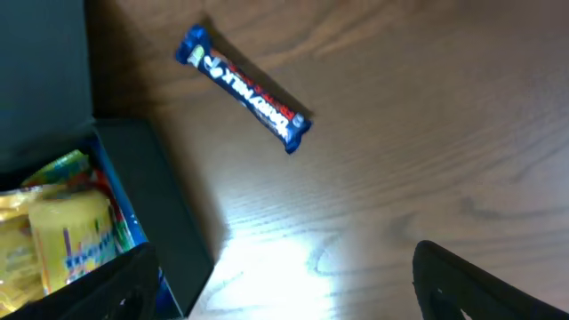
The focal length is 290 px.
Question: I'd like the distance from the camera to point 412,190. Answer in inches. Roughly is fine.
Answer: 12 inches.

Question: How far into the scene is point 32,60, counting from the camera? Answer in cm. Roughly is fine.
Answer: 25 centimetres.

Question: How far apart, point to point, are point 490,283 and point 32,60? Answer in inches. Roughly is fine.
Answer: 13 inches.

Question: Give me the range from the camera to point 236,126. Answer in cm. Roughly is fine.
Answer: 29 centimetres.

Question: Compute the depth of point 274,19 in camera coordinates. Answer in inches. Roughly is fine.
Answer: 11 inches.

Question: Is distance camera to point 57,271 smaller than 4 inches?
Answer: Nope.

